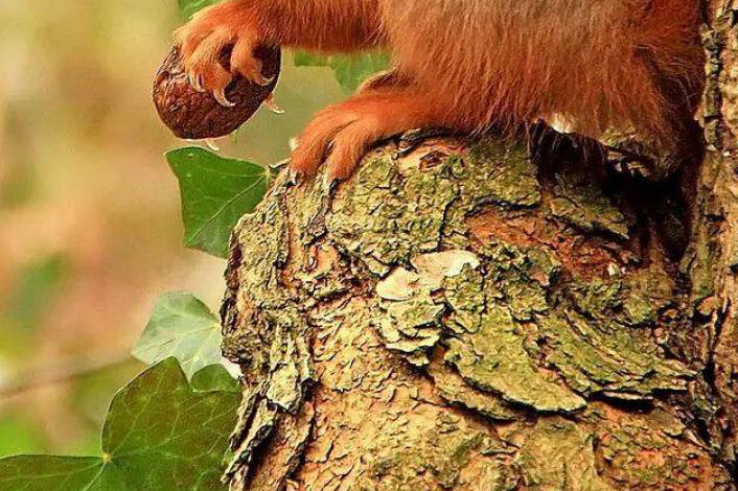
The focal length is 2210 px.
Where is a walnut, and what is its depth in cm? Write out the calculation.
Pixel: (205, 104)
Endpoints: (156, 110), (275, 85)
Size in the image = sqrt((275 - 156)^2 + (110 - 85)^2) = 122 px
Real size: about 3.4 cm
Distance from the camera = focal length * real size / size in the image = 2210 * 3.4 / 122 = 61.6 cm
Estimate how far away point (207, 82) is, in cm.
60.8
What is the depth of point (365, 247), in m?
0.534
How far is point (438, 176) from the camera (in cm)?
55.1
